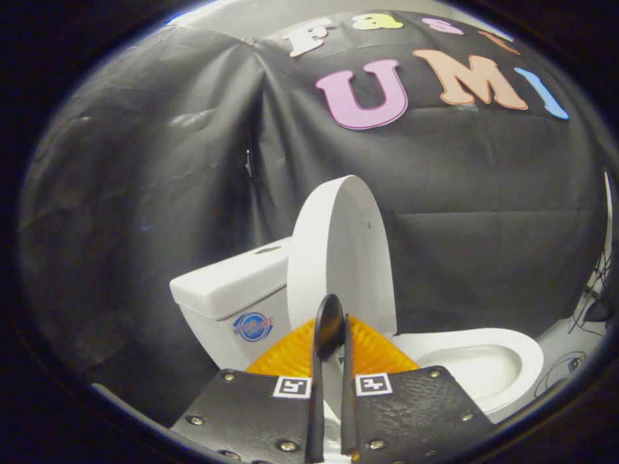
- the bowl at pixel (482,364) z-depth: 24.1 centimetres
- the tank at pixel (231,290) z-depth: 18.3 centimetres
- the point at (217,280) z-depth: 19.0 centimetres
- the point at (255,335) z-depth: 19.4 centimetres
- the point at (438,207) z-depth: 51.4 centimetres
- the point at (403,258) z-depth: 59.6 centimetres
